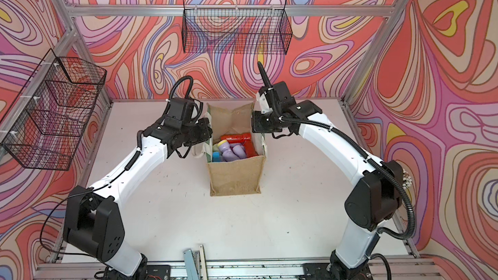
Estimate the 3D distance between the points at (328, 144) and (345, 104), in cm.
83.6
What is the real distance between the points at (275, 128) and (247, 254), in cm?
41.7
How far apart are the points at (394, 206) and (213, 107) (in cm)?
58.1
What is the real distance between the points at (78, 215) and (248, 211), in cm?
58.7
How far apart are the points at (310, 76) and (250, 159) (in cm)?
62.2
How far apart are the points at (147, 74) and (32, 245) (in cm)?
75.3
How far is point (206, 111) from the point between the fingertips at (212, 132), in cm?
7.6
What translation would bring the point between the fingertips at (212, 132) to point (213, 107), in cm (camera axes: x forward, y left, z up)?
4.5, -0.1, 8.6
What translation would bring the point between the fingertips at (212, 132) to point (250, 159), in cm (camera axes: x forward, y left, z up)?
-11.0, -11.3, -7.6
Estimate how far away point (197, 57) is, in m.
1.087
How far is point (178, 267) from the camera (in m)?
0.786
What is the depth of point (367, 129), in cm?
110.7
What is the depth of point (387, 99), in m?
0.985
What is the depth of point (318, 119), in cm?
58.8
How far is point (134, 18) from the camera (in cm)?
95.5
